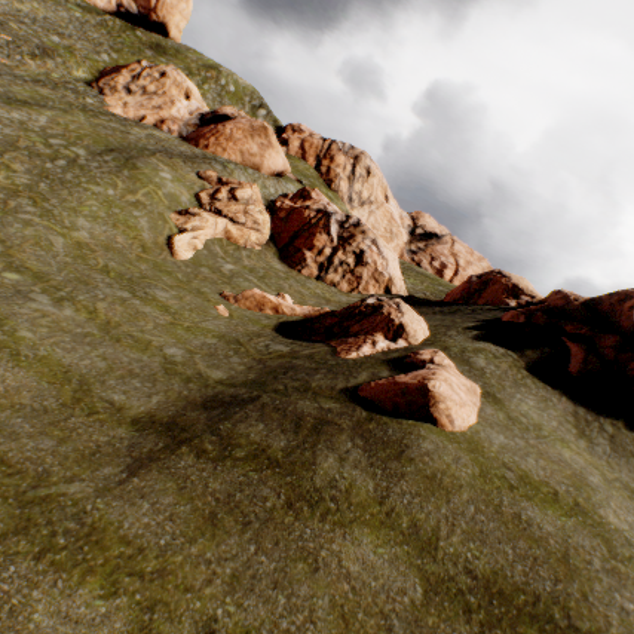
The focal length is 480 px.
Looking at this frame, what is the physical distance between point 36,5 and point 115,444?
69845mm

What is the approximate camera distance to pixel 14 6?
183 ft

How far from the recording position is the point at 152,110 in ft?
147

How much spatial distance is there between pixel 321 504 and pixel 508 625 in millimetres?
3856

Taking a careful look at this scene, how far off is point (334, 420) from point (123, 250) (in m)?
16.1

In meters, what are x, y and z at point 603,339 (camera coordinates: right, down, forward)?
(11.41, 0.86, 18.10)

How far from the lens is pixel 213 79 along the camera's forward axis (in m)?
67.4

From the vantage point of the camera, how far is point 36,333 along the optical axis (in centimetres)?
1458

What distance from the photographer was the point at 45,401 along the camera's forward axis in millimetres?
11932

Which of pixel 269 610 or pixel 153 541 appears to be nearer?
pixel 269 610

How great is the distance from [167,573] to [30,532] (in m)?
2.31

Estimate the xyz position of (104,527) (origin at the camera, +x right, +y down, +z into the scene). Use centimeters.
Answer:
(-356, 355, 860)

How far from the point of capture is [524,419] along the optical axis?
1434cm

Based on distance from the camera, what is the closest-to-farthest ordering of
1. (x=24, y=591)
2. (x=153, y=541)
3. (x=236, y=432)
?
(x=24, y=591)
(x=153, y=541)
(x=236, y=432)

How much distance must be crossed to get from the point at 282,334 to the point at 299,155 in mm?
49941

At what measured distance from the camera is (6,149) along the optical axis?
25764mm

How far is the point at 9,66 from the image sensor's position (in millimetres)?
41758

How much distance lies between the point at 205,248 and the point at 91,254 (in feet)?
24.9

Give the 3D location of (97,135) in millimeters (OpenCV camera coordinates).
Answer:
(-14710, -12344, 32707)

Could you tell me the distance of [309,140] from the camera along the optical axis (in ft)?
217

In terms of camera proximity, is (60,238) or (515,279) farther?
(515,279)

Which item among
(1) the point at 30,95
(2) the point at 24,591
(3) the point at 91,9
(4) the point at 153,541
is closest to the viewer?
(2) the point at 24,591
